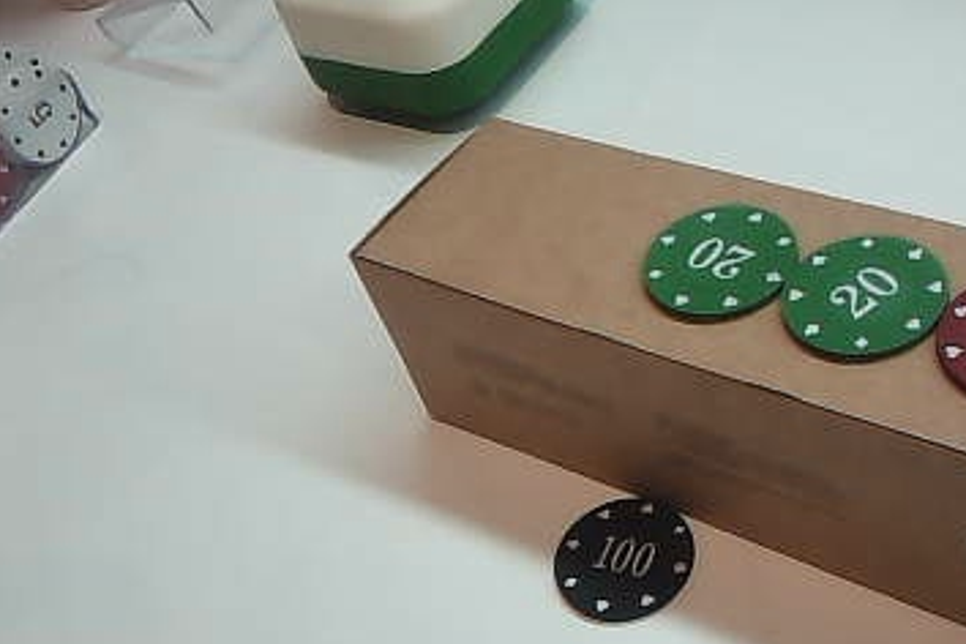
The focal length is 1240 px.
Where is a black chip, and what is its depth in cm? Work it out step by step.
Position in the image: (623, 563)
Opposite edges: (555, 560), (691, 560)
Size in pixels = 691 - 555 = 136 px
True size ≈ 3.8 cm
Distance = focal length * true size / size in pixels = 1240 * 3.8 / 136 = 34.6 cm
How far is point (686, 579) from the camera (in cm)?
32.5
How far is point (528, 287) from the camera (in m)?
0.31
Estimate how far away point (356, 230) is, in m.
0.45
